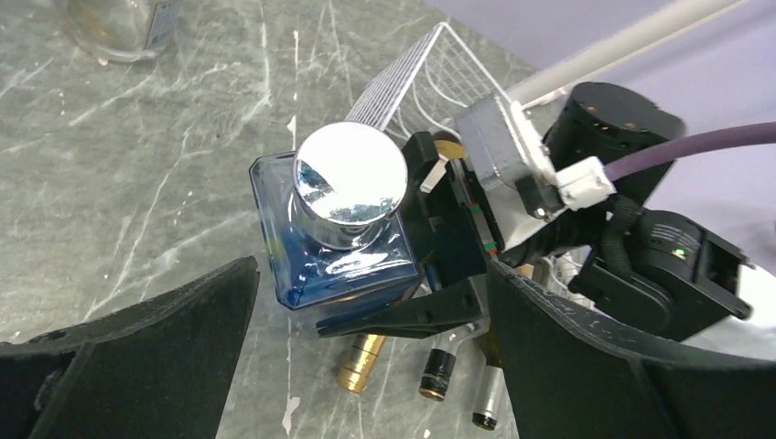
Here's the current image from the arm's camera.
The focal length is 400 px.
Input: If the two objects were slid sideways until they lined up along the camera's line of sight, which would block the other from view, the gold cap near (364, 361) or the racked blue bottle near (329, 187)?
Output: The racked blue bottle.
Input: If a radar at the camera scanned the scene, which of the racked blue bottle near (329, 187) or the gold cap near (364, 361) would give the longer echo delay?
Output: The gold cap.
